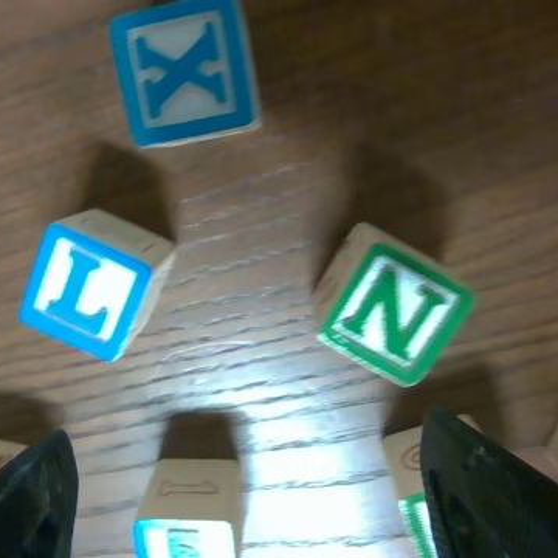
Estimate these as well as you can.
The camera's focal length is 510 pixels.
sideways move to the blue-topped cube seen at (180, 39):
12 millimeters to the left
axial distance tip to the blue-topped cube seen at (180, 39):
55 millimeters
Wrist-cam up/down from the gripper axis toward the blue-topped cube seen at (180, 39):
Up
